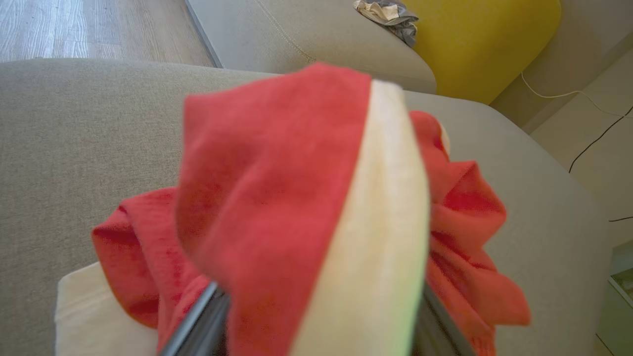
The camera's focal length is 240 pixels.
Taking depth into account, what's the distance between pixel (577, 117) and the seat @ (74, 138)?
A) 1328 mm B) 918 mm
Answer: A
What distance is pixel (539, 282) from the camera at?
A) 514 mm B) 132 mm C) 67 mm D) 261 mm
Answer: D
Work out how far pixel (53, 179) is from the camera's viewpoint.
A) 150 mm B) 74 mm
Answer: A
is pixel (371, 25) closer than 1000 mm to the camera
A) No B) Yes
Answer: B
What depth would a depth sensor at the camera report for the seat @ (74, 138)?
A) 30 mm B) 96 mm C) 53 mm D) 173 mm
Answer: D
